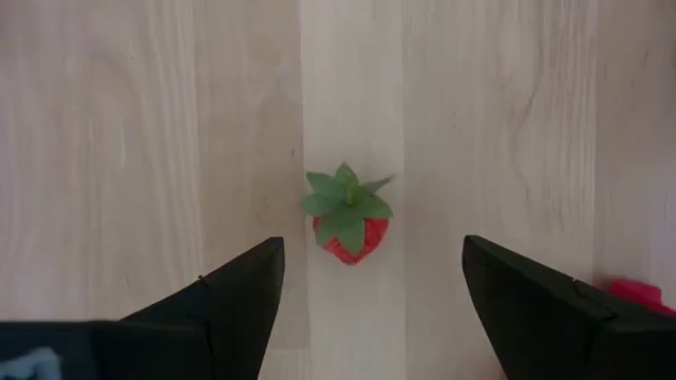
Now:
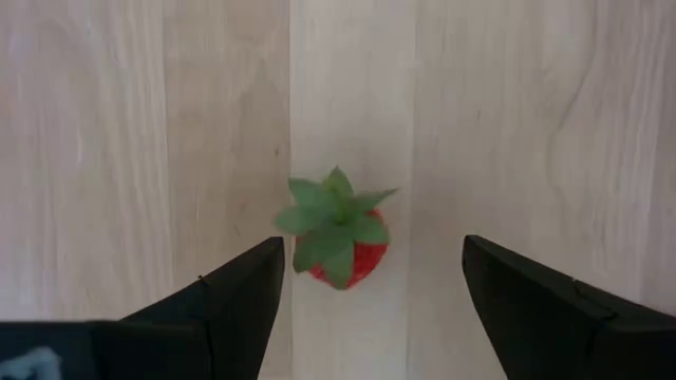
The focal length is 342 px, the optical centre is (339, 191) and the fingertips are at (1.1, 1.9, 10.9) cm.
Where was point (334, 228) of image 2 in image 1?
[346, 210]
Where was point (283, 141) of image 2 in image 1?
[297, 144]
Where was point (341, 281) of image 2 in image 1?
[352, 253]
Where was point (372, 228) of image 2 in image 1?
[377, 206]
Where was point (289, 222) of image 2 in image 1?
[309, 205]
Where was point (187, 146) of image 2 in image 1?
[216, 150]
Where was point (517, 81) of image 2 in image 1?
[483, 90]
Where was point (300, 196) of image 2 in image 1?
[317, 185]
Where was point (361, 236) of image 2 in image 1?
[369, 213]
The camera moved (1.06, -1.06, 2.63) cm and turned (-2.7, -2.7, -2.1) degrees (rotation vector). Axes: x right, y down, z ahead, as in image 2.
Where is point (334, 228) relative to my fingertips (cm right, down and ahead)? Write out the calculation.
Same point in image 1: (346, 210)
Lens distortion: small
Without the rotation = (346, 210) rotated by (2.7, 2.7, 2.1) degrees = (362, 194)
Parallax in y = 194 - 228 = -34 px
Pixels from centre = 194 - 191 = 3 px
Depth = (focal length · move down - pixels from centre · move ahead) / parallax = (342 · (-1.06) - 3 · 2.63) / (-34) = (-362.52 - 7.89) / (-34) = -370.41 / (-34) = 10.9 cm
Right of the camera = (x - centre x) · depth / focal length = (334 - 339) · 10.9 / 342 = -0.2 cm
Down from the camera = (y - centre y) · depth / focal length = (228 - 191) · 10.9 / 342 = 1.2 cm
From the fingertips = (right, down, depth) - fingertips = (-0.2, 1.2, 10.9) - (1.1, 1.9, 10.9) = (-1.3, -0.7, 0.0) cm
Between the fingers? yes
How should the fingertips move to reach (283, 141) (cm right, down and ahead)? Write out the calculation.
Same point in image 1: (297, 144)
Lens distortion: small
Without the rotation = (297, 144) rotated by (2.7, 2.7, 2.1) degrees = (315, 126)
Parallax in x = 315 - 283 = 32 px
Pixels from centre = 315 - 339 = -24 px
Depth = (focal length · move right - pixels from centre · move ahead) / parallax = (342 · 1.06 - (-24) · 2.63) / 32 = (362.52 - (-63.12)) / 32 = 425.64 / 32 = 13.3 cm
Right of the camera = (x - centre x) · depth / focal length = (283 - 339) · 13.3 / 342 = -2.2 cm
Down from the camera = (y - centre y) · depth / focal length = (141 - 191) · 13.3 / 342 = -1.9 cm
From the fingertips = (right, down, depth) - fingertips = (-2.2, -1.9, 13.3) - (1.1, 1.9, 10.9) = (-3.3, -3.8, 2.4) cm
Between the fingers? no
